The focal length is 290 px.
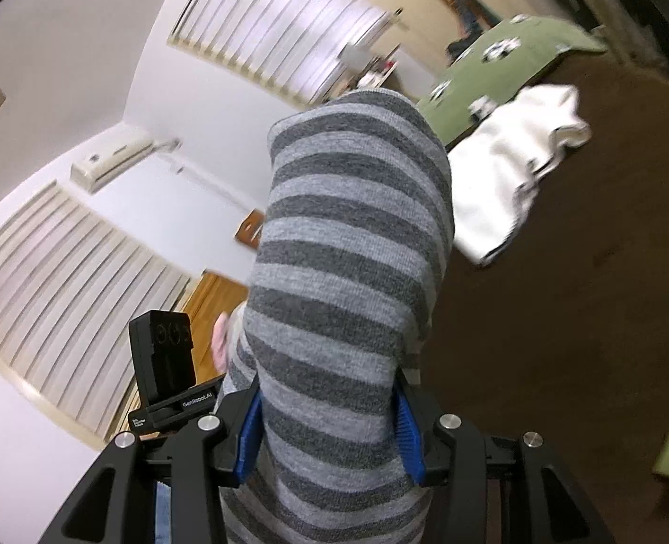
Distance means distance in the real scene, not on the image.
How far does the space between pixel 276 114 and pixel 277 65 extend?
42.8cm

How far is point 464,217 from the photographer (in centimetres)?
53.4

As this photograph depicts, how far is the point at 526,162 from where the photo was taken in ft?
1.37

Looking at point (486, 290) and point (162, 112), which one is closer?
point (486, 290)

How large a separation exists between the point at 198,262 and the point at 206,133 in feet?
4.07

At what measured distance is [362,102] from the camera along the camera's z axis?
10.3 cm

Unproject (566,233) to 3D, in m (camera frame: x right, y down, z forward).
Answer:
(0.346, -0.064, 0.332)

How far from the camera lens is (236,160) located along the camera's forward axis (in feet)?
7.78

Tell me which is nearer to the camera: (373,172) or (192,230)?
(373,172)

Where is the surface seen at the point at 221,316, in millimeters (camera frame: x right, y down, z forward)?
(-572, 219, 1388)

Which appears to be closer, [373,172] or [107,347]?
[373,172]

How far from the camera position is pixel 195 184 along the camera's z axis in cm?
234.2

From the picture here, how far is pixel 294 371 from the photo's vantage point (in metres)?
0.09

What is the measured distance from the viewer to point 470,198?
0.54 metres

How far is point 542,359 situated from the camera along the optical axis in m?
0.28

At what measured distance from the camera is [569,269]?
305mm

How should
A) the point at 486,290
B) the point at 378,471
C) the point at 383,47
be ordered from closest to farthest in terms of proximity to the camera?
the point at 378,471 < the point at 486,290 < the point at 383,47

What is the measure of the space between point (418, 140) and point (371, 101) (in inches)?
0.97

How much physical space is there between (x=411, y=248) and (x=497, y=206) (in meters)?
0.49

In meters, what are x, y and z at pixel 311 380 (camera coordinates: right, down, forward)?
(-0.007, 0.033, 0.084)

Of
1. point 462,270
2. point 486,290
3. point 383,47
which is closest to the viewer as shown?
point 486,290

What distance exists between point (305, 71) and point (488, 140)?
1.81 meters

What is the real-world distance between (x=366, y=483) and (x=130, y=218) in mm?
2265
